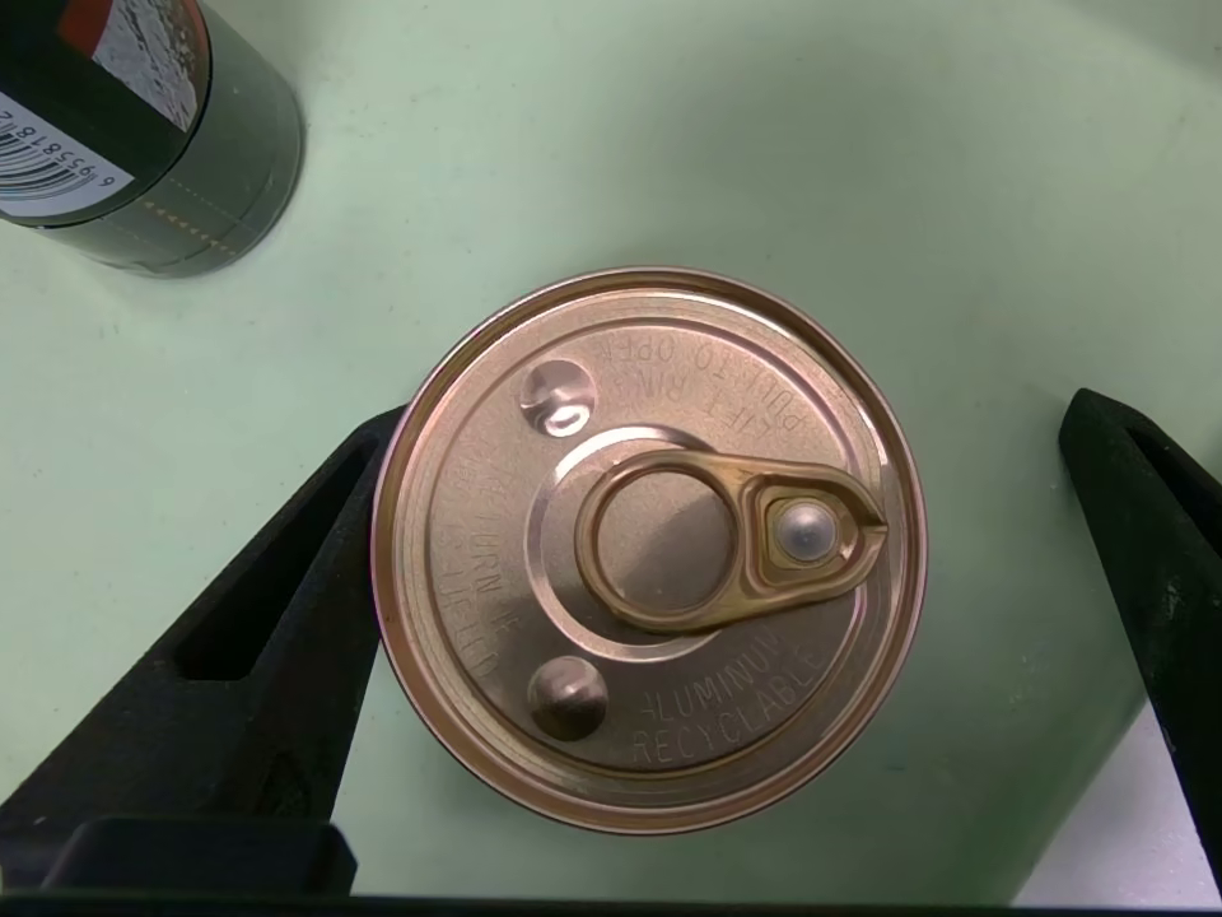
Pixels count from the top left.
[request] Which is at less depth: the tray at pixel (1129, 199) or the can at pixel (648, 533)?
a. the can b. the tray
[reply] a
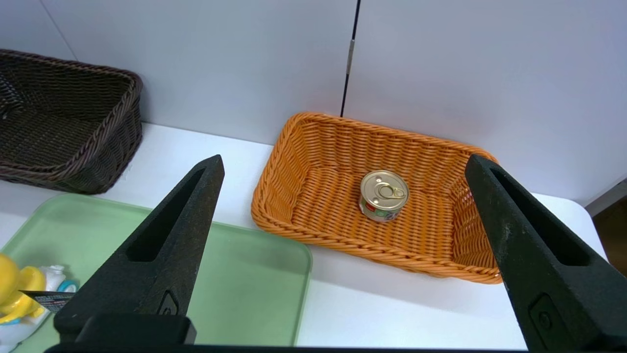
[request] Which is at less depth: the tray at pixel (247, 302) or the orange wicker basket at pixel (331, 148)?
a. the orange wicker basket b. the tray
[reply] b
